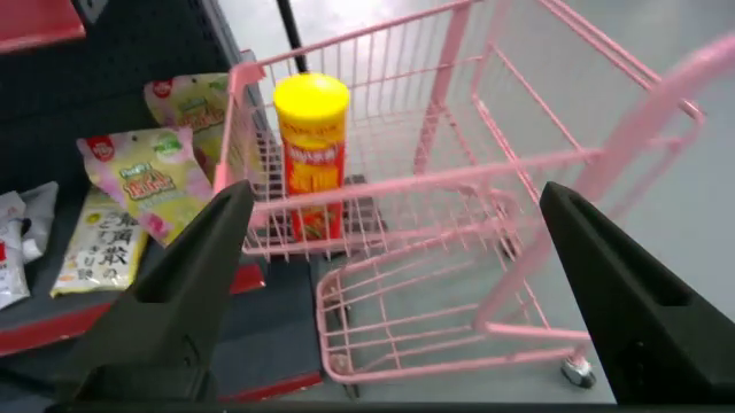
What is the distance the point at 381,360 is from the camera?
0.93 metres

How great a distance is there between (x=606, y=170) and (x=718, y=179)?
1.35 metres

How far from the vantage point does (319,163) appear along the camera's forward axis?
37.1cm

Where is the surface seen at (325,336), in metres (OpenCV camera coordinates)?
(-0.094, 0.316, 0.914)

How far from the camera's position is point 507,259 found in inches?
43.26

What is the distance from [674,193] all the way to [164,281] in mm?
1587

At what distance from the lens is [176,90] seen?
620 millimetres

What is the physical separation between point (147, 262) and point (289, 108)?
44.9 centimetres

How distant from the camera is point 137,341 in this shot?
0.07 m

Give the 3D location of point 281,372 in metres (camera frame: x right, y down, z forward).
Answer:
(-0.194, 0.390, 0.886)

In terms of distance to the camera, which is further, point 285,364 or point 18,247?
point 285,364

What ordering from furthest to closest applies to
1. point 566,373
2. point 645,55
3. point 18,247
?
point 645,55
point 566,373
point 18,247

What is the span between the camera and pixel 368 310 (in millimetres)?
1035

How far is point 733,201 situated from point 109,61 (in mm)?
1721

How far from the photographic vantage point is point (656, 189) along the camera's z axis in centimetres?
125.1

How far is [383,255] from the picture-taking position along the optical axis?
1097 millimetres

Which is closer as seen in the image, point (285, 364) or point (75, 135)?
point (75, 135)

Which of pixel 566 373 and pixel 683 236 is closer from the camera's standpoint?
pixel 566 373

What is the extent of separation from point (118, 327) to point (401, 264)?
105.9 cm

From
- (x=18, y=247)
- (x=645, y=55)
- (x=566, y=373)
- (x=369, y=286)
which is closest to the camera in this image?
(x=18, y=247)

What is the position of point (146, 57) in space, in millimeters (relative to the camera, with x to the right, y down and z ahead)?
(-353, -242, 607)

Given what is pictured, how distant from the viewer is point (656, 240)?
45.09 inches

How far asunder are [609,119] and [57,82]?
172.1 centimetres
